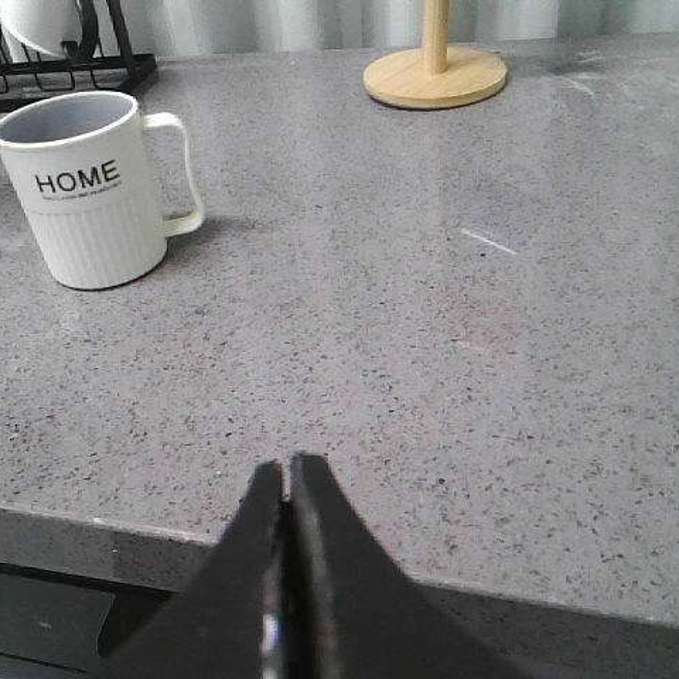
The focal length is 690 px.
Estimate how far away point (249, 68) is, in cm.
75.7
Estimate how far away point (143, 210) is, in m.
0.415
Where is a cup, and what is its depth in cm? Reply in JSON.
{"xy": [74, 156], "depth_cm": 37.3}
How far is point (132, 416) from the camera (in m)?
0.334
